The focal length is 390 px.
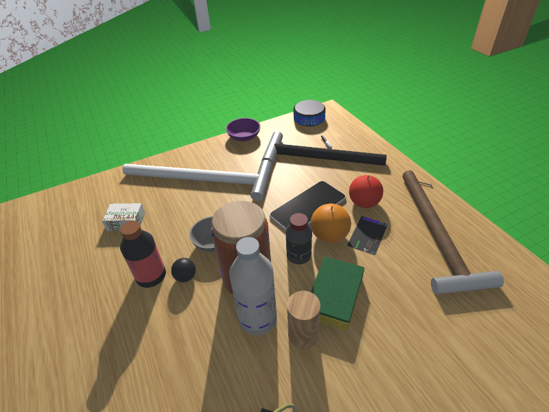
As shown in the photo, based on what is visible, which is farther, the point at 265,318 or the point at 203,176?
the point at 203,176

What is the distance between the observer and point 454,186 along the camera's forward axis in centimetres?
199.7

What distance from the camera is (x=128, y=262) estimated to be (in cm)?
65.0

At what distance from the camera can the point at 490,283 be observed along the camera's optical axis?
64.4cm

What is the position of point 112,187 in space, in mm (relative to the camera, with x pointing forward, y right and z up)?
(897, -369, 43)

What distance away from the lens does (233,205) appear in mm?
614

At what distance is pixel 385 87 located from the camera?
2.77 metres

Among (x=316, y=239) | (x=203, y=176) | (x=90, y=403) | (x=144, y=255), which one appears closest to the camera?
(x=90, y=403)

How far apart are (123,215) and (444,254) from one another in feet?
2.01

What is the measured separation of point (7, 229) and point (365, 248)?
2.378 feet

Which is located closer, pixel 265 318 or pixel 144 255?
pixel 265 318

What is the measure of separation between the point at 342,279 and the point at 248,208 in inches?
7.73

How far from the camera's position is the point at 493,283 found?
644 mm

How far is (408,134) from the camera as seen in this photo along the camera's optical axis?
2.35 metres

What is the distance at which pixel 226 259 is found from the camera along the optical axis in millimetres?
600

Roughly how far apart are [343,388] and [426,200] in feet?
1.33

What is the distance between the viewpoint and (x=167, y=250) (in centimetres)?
75.2

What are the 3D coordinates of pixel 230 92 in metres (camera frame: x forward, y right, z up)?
(2.820, -0.316, 0.812)

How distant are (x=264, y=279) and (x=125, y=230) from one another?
0.804 ft

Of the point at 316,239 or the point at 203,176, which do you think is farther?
the point at 203,176

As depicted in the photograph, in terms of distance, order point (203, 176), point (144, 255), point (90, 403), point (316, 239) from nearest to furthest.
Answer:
point (90, 403) → point (144, 255) → point (316, 239) → point (203, 176)

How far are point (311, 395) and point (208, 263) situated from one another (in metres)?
0.29

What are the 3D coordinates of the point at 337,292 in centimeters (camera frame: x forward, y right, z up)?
(63.1, 10.0, -13.9)
